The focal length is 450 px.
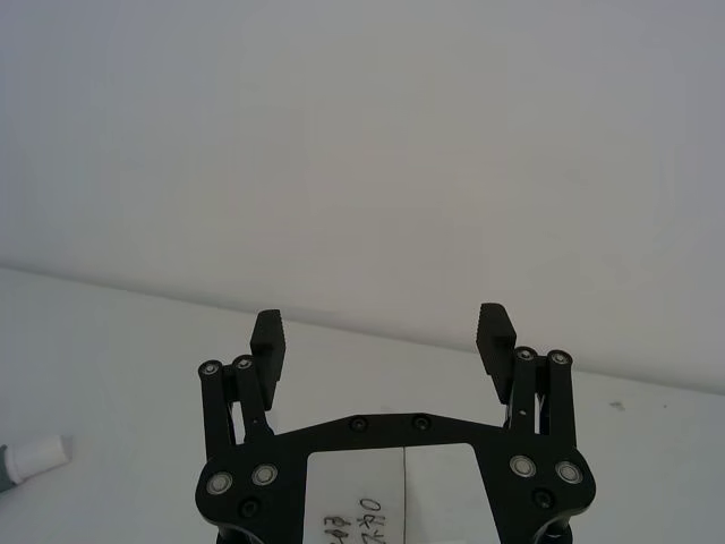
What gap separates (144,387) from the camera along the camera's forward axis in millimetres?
340

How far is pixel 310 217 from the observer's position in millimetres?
414

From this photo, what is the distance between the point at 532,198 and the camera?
364mm

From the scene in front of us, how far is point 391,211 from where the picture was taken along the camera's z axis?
0.396 meters

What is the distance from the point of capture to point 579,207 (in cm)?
35.9

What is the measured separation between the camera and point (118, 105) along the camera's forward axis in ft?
1.331

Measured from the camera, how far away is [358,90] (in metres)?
0.347

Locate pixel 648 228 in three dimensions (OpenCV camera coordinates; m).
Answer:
(0.228, -0.035, 0.355)

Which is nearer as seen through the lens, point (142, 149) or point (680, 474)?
point (680, 474)

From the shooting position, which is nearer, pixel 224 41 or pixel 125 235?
pixel 224 41

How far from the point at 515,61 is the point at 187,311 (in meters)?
0.352

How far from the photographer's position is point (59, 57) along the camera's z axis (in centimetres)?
38.9

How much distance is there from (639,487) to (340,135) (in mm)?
336

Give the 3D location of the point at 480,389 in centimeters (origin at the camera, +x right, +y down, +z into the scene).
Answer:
(9.8, 9.9, 37.4)

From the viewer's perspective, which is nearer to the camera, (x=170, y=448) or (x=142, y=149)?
(x=170, y=448)

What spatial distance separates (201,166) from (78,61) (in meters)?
0.136

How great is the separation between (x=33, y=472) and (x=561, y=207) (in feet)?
1.360
